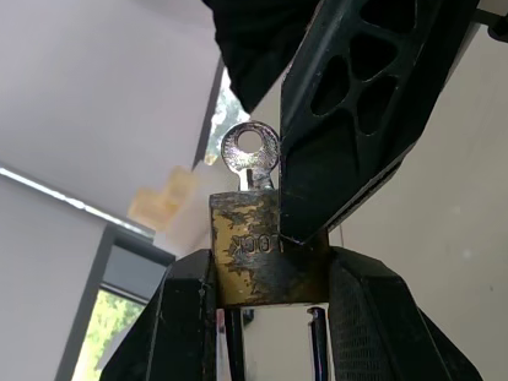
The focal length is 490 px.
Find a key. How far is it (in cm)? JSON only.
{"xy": [248, 153], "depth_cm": 10.1}
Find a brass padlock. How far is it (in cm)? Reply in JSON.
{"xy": [255, 255], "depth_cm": 9.6}
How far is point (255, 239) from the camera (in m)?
0.097
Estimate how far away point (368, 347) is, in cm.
7.0
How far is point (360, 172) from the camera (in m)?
0.089
